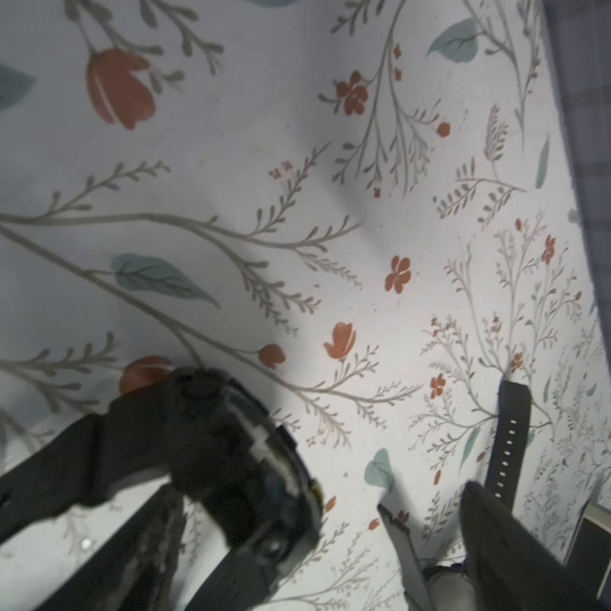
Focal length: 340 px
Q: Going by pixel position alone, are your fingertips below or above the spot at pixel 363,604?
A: Above.
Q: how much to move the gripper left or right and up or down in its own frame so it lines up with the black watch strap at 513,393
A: 131mm to the right / 65mm down.
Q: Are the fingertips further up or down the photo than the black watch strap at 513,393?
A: Down.
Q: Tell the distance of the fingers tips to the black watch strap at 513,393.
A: 188mm.
